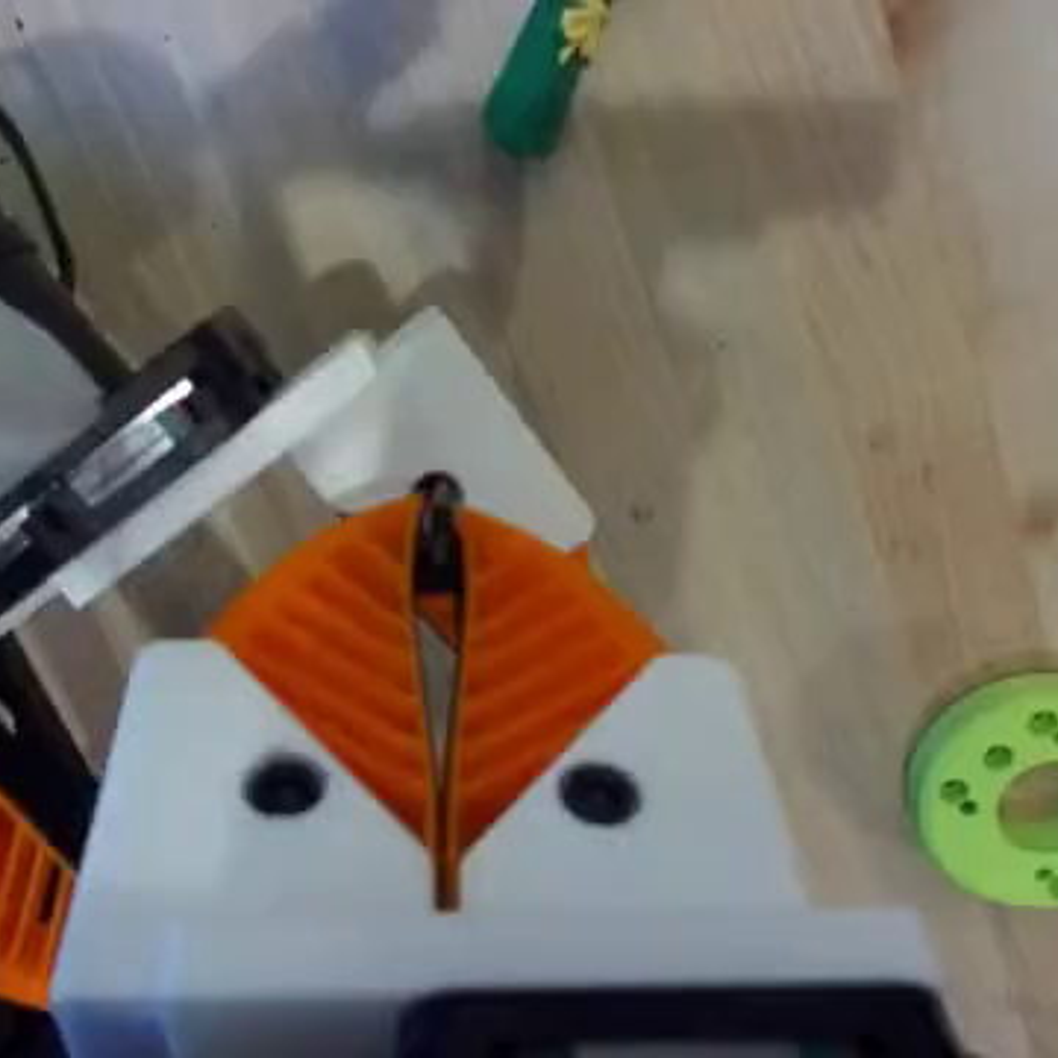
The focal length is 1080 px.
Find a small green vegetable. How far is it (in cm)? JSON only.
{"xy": [533, 83], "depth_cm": 32.4}
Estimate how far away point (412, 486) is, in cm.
20.9
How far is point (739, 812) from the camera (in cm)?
11.1
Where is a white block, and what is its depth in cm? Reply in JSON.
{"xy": [374, 412], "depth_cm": 20.6}
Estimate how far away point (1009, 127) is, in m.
0.333
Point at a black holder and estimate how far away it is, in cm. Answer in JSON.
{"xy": [63, 504], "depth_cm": 19.1}
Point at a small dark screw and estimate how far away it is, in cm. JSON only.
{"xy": [436, 530], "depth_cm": 16.3}
